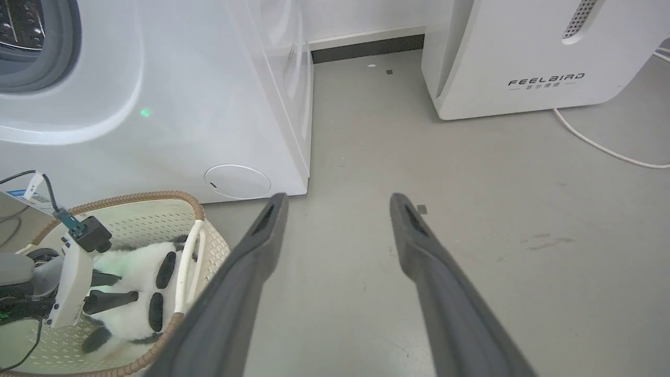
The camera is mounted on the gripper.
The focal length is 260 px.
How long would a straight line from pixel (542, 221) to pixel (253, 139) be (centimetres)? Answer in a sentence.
I'd say 51.1cm.

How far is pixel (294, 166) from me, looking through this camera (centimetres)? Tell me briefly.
Roughly 43.7cm.

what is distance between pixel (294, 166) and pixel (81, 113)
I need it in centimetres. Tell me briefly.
31.1cm

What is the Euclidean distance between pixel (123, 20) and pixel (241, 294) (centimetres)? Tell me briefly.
Approximately 32.9cm.

